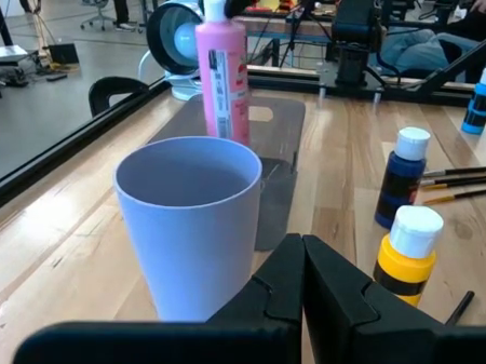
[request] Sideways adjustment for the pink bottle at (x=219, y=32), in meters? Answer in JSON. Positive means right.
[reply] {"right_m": -0.059}
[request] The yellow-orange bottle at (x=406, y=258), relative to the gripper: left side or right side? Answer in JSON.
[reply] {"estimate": "right"}
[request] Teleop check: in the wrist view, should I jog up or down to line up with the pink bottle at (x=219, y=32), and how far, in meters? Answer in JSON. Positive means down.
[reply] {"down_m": -0.088}
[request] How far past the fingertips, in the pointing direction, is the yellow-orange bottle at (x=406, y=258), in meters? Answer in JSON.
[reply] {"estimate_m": 0.087}
